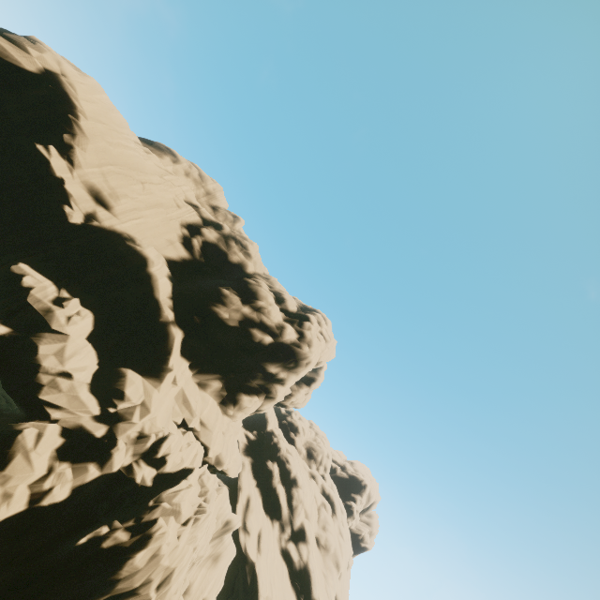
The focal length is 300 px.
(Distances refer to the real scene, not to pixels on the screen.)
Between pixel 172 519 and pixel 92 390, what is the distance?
787 cm

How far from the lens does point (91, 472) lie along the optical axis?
14.2 m

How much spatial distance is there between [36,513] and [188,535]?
722 cm

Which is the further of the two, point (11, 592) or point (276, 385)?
point (276, 385)

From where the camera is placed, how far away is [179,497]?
620 inches

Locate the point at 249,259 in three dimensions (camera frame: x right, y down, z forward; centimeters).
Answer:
(-574, -466, 3431)

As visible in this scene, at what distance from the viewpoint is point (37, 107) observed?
771 inches

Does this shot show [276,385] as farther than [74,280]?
Yes

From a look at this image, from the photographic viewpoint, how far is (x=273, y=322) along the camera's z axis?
27281mm

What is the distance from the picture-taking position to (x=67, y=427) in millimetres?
14195

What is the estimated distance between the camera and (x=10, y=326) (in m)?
15.4

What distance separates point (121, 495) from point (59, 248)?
50.0 feet

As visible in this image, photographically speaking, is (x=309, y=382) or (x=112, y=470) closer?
(x=112, y=470)

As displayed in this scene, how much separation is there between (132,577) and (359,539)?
6860 cm

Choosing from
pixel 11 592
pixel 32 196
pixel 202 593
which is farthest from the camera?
pixel 202 593

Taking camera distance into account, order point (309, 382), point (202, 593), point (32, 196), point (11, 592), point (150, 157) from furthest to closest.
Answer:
point (309, 382)
point (150, 157)
point (202, 593)
point (32, 196)
point (11, 592)

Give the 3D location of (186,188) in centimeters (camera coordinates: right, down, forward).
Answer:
(-1277, -1245, 3362)

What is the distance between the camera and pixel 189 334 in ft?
73.2

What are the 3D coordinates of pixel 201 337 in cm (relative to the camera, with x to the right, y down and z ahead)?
(-764, 293, 2317)

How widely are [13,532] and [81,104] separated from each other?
25.0 m

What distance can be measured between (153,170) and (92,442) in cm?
2463

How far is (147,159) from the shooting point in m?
29.3

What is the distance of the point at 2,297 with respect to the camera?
16.2 metres
